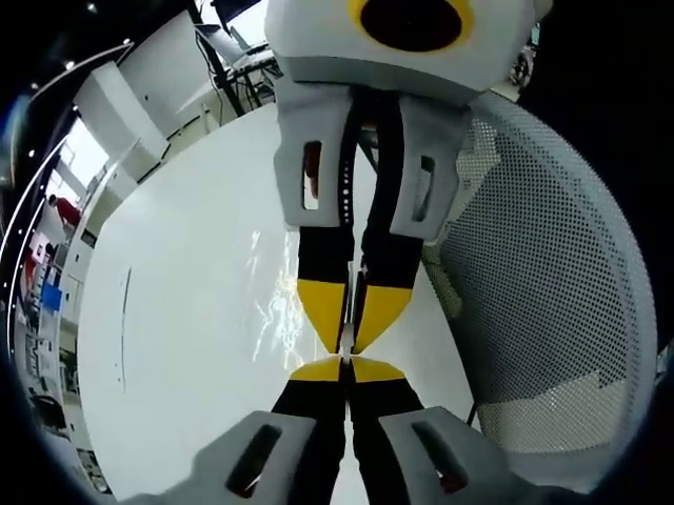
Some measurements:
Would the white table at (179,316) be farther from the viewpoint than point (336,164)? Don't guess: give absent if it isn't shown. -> Yes
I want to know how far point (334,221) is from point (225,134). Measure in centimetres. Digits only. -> 63.4
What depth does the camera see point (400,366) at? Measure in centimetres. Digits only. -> 18.7
